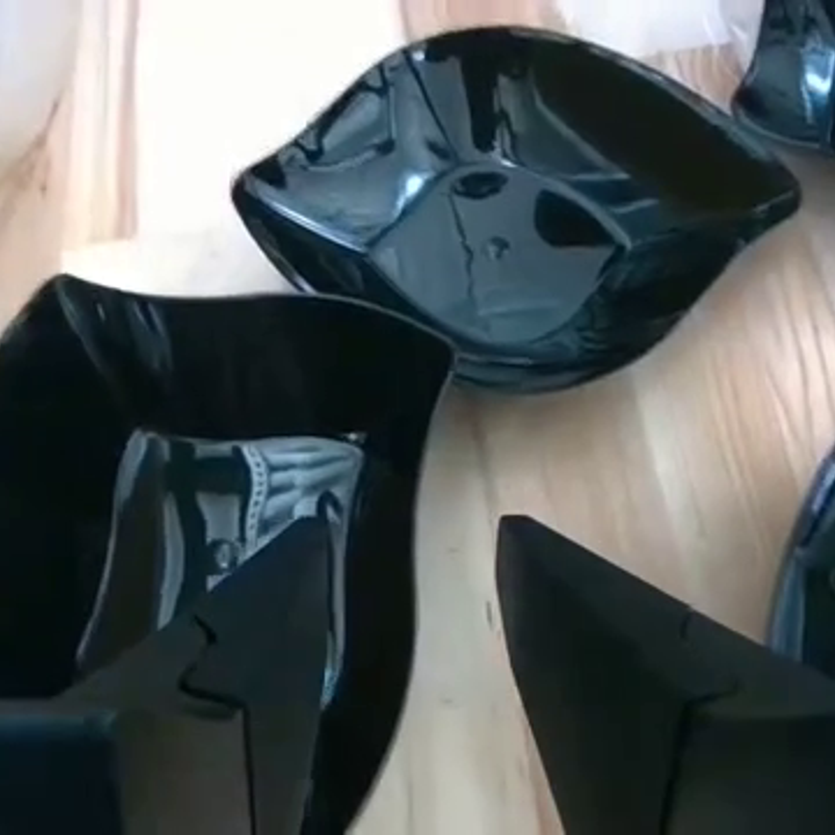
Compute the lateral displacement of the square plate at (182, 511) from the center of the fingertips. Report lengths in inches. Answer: 1.8 in to the left
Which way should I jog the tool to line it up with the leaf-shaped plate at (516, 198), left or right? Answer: Right
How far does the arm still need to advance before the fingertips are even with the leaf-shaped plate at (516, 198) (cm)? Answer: 8.1 cm
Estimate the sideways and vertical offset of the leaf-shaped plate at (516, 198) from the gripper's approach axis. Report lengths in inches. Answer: 1.1 in to the right, 1.8 in up
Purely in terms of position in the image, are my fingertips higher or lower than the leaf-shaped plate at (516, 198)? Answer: Lower
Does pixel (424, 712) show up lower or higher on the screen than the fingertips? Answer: Lower
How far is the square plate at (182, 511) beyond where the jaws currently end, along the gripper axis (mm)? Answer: 50 mm
